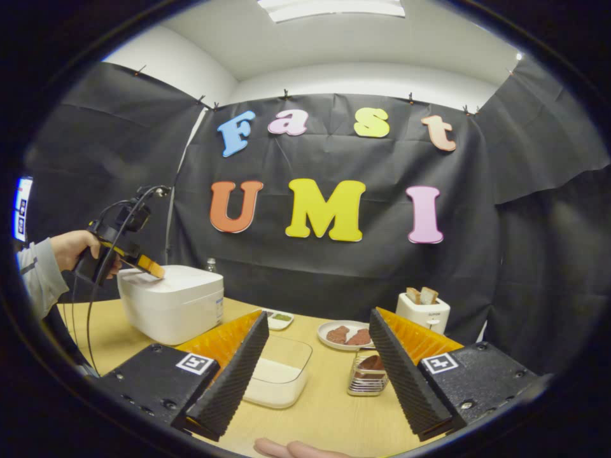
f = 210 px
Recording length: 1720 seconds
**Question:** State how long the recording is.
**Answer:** 1720 seconds

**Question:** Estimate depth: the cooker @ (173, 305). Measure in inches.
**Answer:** 14.6 inches.

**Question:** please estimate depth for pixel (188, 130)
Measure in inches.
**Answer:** 42.6 inches.

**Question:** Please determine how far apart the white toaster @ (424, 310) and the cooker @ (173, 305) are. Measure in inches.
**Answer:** 25.0 inches.

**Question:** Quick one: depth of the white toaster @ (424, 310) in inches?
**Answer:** 17.1 inches.

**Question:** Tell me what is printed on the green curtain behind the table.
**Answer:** The curtain behind the table is black, not green, and it has colourful letters on it that spell "Fast UMI".

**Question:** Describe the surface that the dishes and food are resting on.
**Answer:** They are resting on a light wood-coloured table.

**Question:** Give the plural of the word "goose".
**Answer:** Geese

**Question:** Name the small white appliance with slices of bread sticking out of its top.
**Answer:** It is a toaster.

